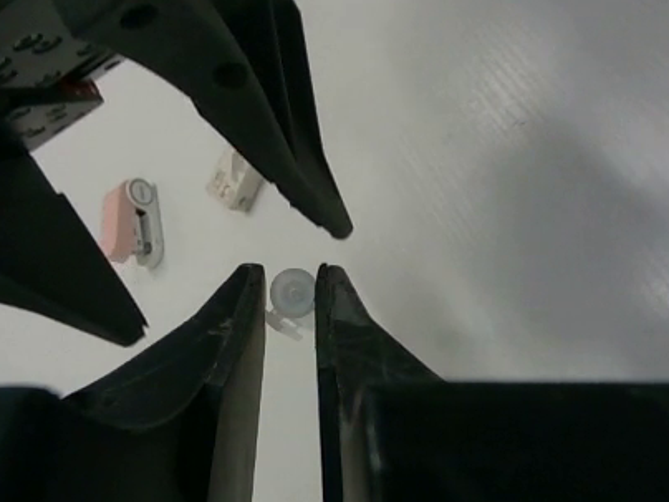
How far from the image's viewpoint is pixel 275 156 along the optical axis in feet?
0.582

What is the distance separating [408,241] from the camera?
13.93 inches

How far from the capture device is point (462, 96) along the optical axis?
0.342 metres

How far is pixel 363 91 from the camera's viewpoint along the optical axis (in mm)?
381

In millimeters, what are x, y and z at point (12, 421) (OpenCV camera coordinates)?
(-18, 10, 36)

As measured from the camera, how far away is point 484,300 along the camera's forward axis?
0.324 meters

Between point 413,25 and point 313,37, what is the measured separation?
7.4 cm

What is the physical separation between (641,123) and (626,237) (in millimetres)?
52

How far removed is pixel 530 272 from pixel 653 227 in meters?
0.057

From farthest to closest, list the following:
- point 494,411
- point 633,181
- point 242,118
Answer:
point 633,181 > point 242,118 > point 494,411

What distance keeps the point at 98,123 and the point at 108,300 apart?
36.7cm

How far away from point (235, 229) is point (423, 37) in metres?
0.174

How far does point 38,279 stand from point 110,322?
32mm

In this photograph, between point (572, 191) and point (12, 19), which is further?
point (572, 191)

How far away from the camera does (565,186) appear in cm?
30.6

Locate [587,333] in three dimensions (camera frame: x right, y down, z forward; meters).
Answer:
(0.113, 0.037, 0.295)

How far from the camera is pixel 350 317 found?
0.109 meters

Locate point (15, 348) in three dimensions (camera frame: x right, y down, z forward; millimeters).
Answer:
(-295, 90, 592)

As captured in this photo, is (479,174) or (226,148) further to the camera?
(226,148)

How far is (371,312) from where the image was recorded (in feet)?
1.193

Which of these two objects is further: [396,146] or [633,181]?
[396,146]

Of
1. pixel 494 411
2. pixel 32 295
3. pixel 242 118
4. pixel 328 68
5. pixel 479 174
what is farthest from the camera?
pixel 328 68

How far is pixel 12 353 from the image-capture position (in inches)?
23.46
